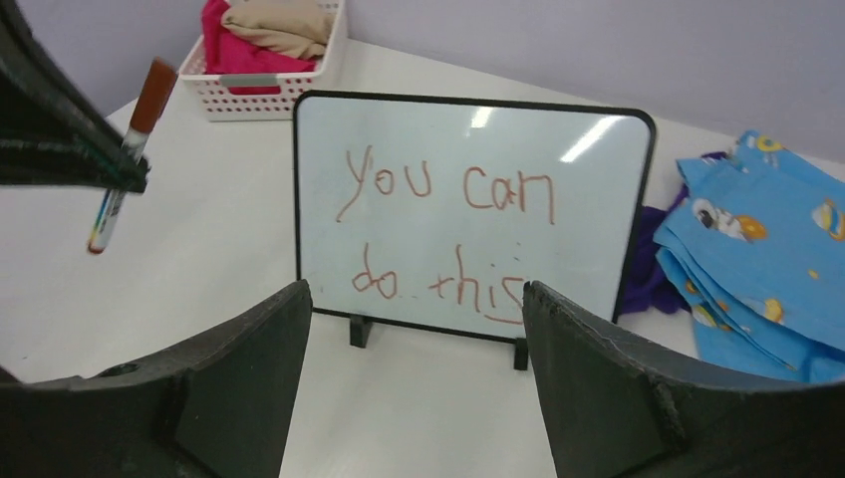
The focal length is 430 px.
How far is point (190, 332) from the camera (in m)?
0.443
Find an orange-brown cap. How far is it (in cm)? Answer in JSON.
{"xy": [162, 75], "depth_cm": 21.2}
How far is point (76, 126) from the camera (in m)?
0.207
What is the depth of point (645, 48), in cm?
60.0
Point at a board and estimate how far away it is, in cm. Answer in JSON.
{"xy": [470, 196], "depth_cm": 36.5}
